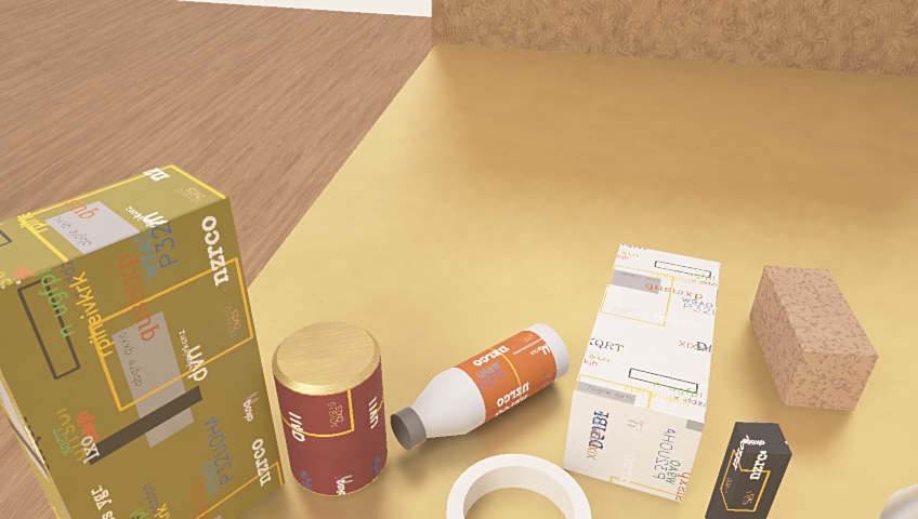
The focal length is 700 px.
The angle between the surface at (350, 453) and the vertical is 0°.
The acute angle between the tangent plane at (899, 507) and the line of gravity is 26°.
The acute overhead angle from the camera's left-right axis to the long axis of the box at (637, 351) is 70°.
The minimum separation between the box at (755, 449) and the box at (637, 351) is 0.02 meters.
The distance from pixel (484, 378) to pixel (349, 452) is 0.12 meters.
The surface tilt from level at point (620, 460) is 90°.
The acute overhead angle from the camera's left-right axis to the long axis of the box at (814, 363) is 84°.
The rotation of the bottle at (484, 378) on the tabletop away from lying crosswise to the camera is 38°.
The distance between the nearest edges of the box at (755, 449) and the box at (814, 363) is 0.13 meters.
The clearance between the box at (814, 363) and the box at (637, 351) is 0.05 meters.
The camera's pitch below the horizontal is 34°.
